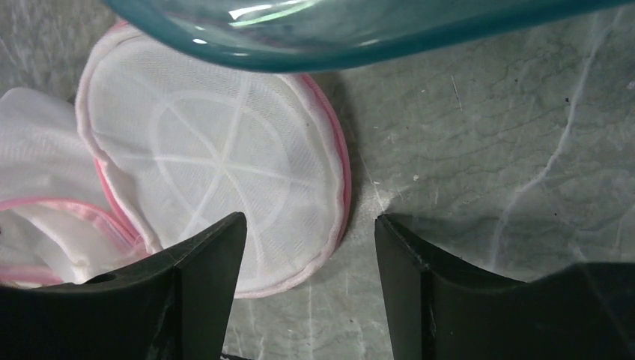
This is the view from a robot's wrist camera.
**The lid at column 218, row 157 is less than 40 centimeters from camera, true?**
yes

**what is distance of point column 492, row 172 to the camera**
12.2 centimeters

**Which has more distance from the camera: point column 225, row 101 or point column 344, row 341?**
point column 344, row 341

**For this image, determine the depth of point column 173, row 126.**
18.1 centimeters

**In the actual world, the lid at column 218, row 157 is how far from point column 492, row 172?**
13.7 centimeters

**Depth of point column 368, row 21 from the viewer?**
11.9 centimeters

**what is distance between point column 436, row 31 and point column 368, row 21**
2.5 centimeters

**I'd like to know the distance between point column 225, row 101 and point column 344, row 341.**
15.7 centimeters

